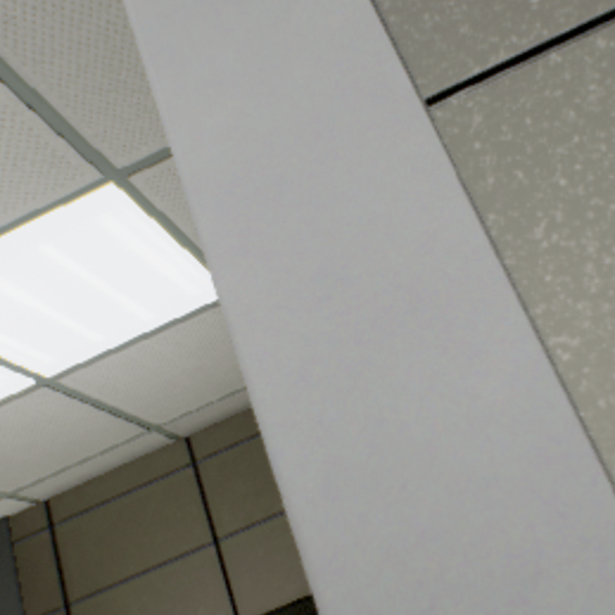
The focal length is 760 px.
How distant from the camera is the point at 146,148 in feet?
8.35

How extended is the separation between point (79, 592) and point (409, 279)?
14.7 ft

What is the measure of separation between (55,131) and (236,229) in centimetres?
170

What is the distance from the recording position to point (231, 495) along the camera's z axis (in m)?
4.54

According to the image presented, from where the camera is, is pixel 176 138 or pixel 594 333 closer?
pixel 594 333

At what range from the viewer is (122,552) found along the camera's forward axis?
4633 mm

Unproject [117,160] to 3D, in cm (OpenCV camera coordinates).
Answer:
(-59, -46, 256)

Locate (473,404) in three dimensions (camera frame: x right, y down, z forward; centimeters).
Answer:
(16, 10, 71)

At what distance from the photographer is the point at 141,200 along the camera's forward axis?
109 inches

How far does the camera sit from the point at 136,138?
2.50 metres

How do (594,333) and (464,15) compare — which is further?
(464,15)

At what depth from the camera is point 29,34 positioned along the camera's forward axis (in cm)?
208

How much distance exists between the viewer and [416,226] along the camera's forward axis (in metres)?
0.80

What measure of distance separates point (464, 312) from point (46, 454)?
402 centimetres

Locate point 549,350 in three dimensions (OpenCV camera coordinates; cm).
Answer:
(24, 4, 74)

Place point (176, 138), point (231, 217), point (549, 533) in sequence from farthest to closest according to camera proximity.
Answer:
point (176, 138) > point (231, 217) > point (549, 533)

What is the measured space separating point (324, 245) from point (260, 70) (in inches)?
10.3

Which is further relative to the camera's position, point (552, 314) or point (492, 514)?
point (552, 314)

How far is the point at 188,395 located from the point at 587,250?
367 cm

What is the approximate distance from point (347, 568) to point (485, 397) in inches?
8.1

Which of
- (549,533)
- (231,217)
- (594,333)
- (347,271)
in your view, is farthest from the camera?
(231,217)

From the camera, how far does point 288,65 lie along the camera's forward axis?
0.94m

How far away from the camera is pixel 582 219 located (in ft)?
2.55
